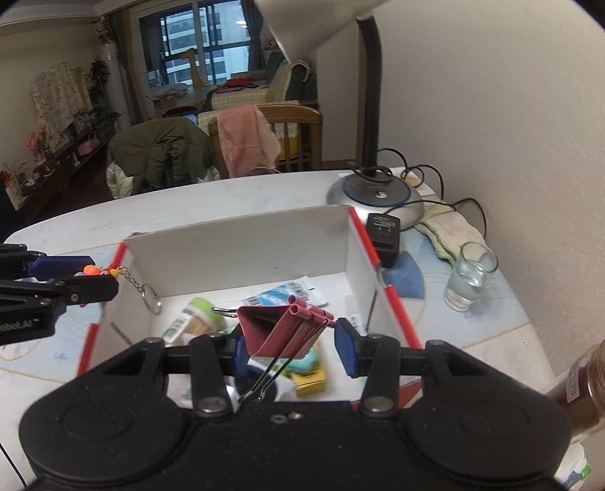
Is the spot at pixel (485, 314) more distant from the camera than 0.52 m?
no
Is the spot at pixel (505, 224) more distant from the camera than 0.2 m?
yes
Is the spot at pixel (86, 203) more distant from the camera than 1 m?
yes
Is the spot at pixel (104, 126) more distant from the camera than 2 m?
yes
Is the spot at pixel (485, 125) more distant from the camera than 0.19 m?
yes
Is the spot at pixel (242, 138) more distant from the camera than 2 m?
no
